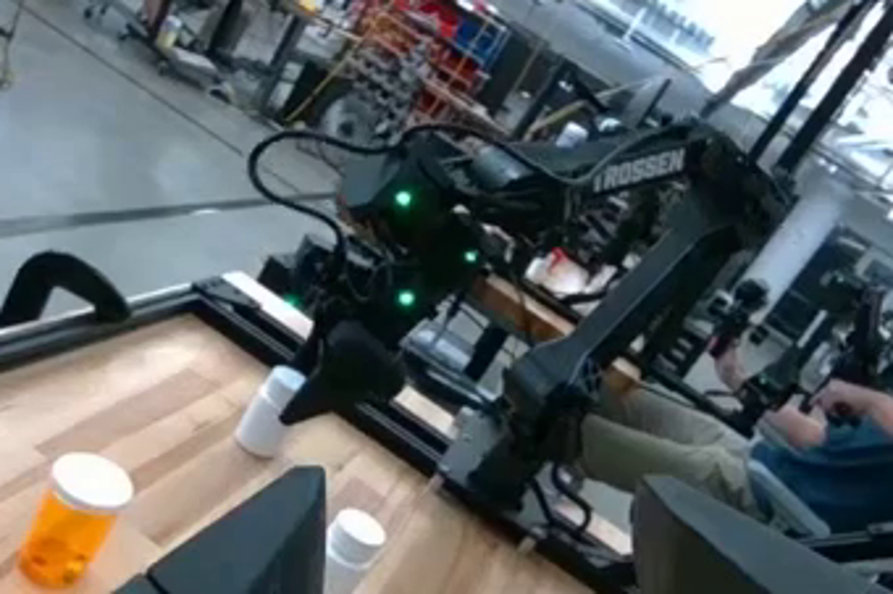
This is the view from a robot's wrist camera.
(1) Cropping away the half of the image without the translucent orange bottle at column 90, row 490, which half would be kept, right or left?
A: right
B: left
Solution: B: left
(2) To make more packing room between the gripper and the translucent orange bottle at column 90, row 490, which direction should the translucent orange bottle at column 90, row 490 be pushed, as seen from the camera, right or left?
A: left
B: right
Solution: A: left
